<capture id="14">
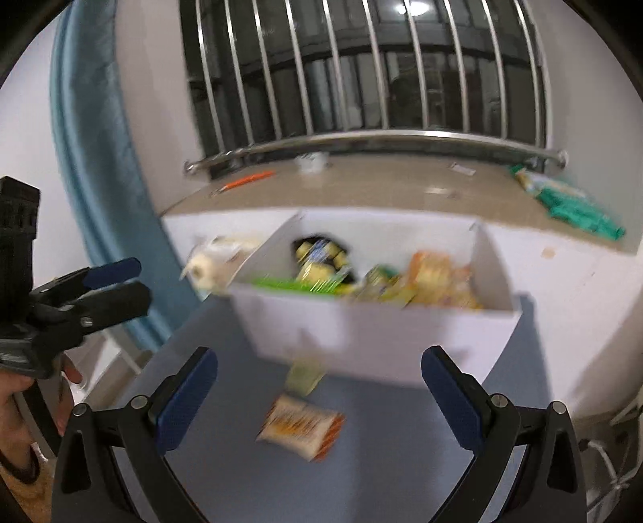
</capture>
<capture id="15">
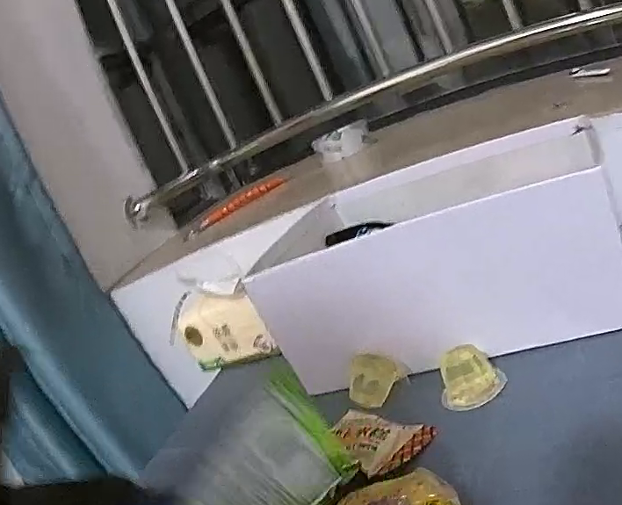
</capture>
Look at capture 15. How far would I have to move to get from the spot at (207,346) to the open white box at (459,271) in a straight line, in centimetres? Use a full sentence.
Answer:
The distance of the spot at (207,346) from the open white box at (459,271) is about 34.8 cm.
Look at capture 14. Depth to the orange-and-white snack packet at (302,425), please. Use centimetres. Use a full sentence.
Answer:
Looking through the camera, the orange-and-white snack packet at (302,425) is about 21.6 cm away.
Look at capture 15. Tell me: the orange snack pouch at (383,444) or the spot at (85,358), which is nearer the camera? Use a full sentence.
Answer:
Out of the orange snack pouch at (383,444) and the spot at (85,358), closest to the camera is the orange snack pouch at (383,444).
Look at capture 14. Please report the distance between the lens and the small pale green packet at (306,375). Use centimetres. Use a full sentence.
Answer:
The scene depth at the small pale green packet at (306,375) is 26.5 cm.
